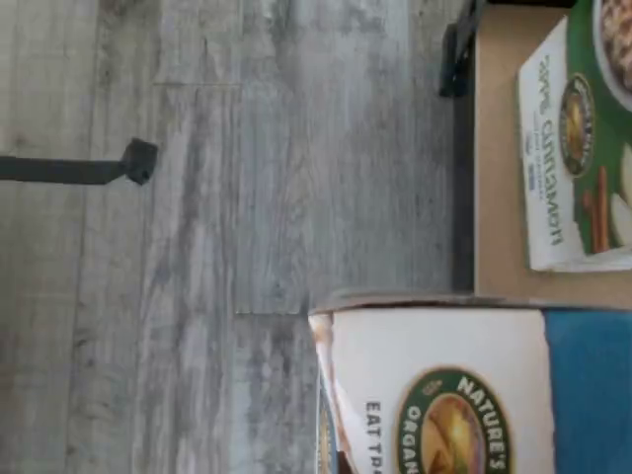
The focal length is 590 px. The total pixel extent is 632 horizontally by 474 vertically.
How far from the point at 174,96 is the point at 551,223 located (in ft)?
0.981

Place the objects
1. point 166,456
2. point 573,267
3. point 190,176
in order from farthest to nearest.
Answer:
point 190,176 > point 166,456 > point 573,267

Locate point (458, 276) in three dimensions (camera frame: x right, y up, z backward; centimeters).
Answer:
(9.5, -2.1, -42.1)

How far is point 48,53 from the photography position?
47.5cm

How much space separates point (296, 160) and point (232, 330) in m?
0.137

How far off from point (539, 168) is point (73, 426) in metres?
0.359

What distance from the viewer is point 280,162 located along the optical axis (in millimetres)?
456

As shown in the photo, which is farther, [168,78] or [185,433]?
[168,78]

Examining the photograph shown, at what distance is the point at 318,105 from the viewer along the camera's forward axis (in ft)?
1.520

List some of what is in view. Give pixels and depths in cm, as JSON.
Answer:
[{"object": "green-fronted carton", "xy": [578, 148], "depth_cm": 28.5}, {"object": "tan deck", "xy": [499, 197], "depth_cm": 36.9}]

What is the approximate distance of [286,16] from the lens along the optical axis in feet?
1.557

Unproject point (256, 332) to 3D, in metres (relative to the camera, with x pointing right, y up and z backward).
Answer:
(-0.050, -0.062, -0.436)

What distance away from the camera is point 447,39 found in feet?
1.469

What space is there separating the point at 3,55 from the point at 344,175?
0.288 meters

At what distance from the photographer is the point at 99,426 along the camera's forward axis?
429 mm

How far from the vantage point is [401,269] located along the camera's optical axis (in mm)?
443

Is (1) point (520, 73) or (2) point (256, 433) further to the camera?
(2) point (256, 433)

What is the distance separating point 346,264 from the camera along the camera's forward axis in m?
0.444
